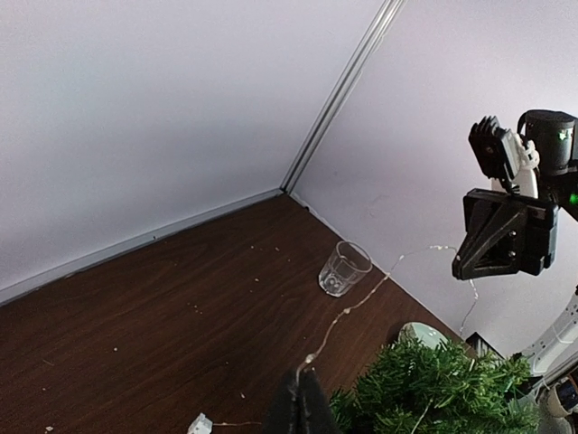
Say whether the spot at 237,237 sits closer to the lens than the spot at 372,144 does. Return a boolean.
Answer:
True
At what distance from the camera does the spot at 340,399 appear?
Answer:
24.2 cm
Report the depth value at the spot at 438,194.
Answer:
70.3 cm
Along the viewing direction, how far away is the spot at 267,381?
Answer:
39.6 cm
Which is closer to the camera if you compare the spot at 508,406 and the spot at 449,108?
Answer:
The spot at 508,406
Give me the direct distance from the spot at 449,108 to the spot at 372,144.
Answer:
22.1 cm
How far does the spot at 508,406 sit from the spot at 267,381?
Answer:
32.1 cm
